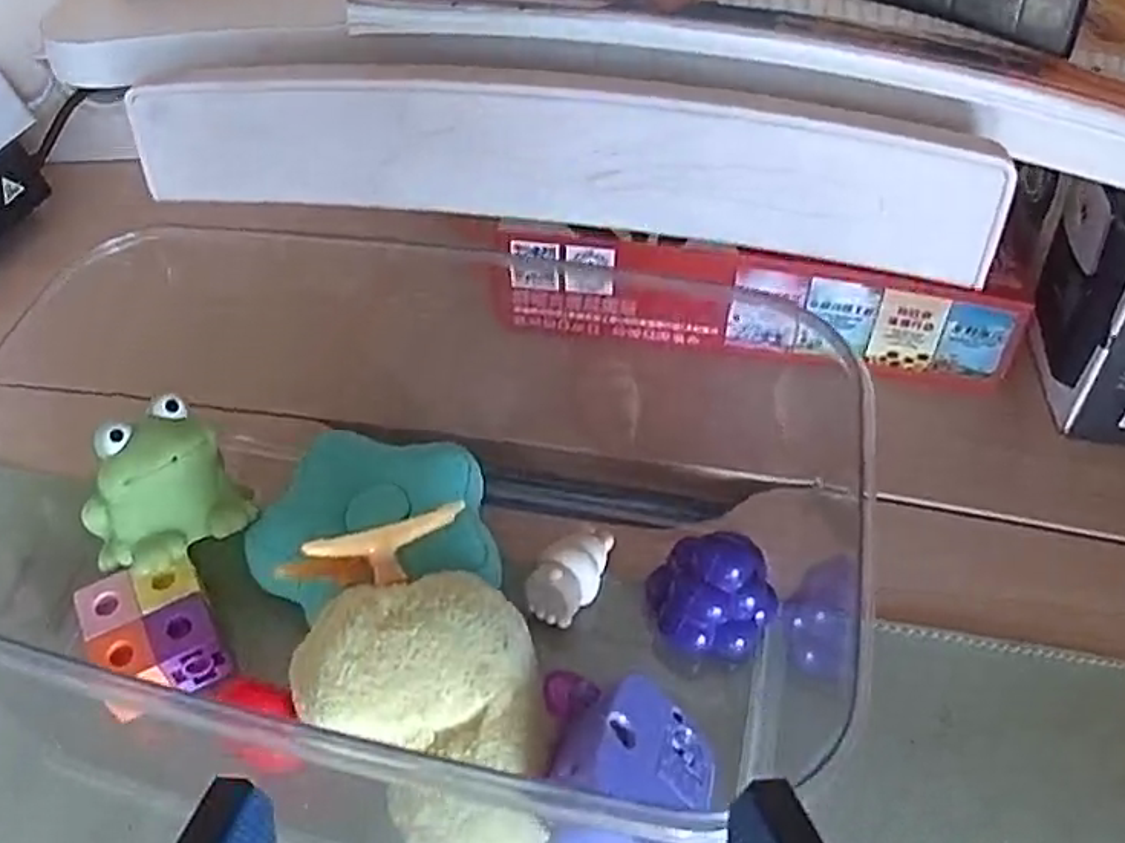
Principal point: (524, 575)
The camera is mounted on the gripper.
Output the position of the yellow plush relative to the camera: x, y, z in cm, axes x right, y up, z forward.
(-1.7, -2.8, 21.7)
